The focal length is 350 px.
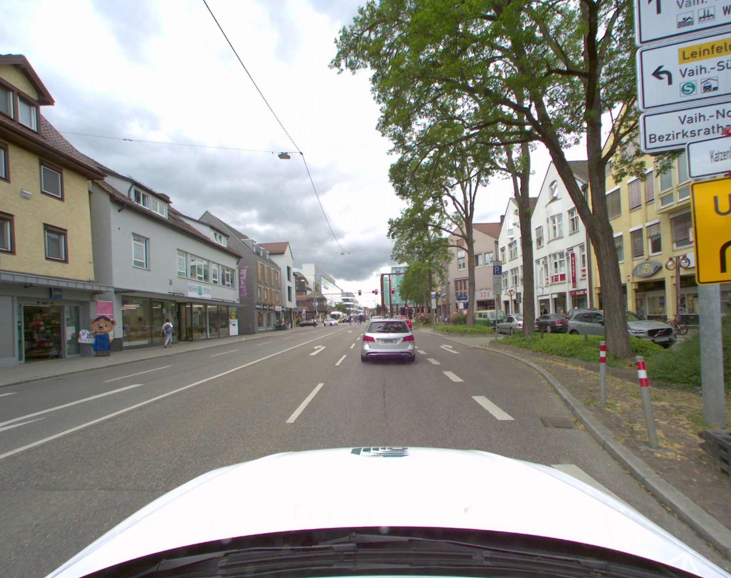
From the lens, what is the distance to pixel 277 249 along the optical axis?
55.1 m

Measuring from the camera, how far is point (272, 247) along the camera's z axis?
5597 cm

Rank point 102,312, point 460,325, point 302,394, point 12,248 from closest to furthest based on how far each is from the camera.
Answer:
1. point 302,394
2. point 12,248
3. point 102,312
4. point 460,325

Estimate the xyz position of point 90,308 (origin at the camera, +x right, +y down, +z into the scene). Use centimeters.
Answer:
(-1314, 99, 1699)

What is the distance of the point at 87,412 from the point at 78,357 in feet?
44.9

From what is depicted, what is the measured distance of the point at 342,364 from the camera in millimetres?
11162

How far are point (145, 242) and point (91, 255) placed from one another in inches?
176

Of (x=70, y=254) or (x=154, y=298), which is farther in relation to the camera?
(x=154, y=298)

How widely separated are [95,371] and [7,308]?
423 centimetres

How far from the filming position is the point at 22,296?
13811 mm

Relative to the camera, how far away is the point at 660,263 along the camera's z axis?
2134 cm

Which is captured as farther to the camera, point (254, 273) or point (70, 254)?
point (254, 273)

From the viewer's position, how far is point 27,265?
46.9 ft

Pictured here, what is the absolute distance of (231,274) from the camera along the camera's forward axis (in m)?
35.2

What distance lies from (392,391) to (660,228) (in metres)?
23.8

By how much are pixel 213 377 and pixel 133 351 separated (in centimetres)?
1337

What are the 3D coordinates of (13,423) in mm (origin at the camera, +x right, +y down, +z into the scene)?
(-5402, 2049, 5365)

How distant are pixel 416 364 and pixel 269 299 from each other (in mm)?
36405

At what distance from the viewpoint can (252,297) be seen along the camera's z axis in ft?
129

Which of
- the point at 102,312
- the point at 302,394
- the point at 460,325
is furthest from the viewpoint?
the point at 460,325

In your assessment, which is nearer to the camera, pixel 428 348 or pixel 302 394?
pixel 302 394

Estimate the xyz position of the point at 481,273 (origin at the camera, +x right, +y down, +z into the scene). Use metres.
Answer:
(18.33, -2.32, 54.78)

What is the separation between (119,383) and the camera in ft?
29.2
